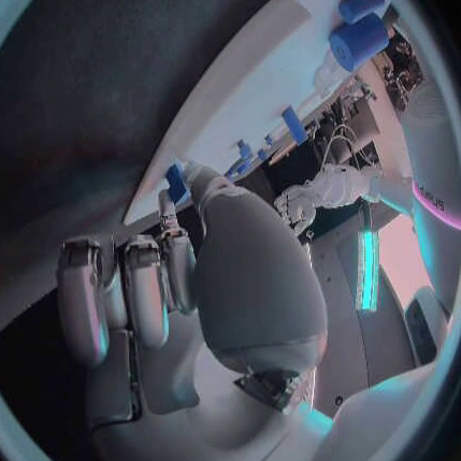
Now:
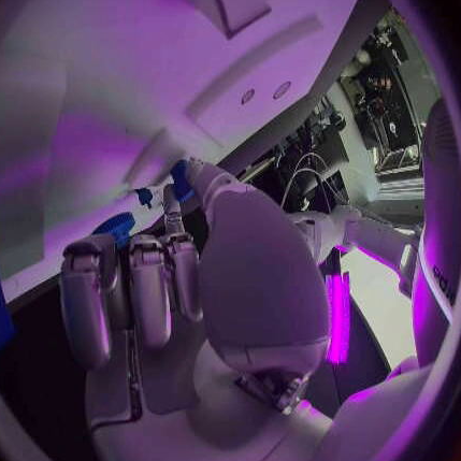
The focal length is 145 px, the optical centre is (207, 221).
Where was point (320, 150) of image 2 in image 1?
[352, 123]
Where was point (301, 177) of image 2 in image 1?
[336, 146]
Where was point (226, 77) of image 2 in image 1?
[310, 97]
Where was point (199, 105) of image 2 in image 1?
[301, 106]
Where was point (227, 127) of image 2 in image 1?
[303, 112]
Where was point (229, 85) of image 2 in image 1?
[311, 100]
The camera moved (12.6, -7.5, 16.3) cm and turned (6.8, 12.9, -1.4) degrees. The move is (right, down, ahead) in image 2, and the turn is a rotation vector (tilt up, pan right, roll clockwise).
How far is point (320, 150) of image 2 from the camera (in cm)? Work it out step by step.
Same point in image 1: (352, 123)
Lens distortion: too large to triangulate
Depth by eye ≈ 102.1 cm
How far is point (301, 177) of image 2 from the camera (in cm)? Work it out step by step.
Same point in image 1: (336, 146)
Lens distortion: too large to triangulate
Depth by eye ≈ 125.1 cm
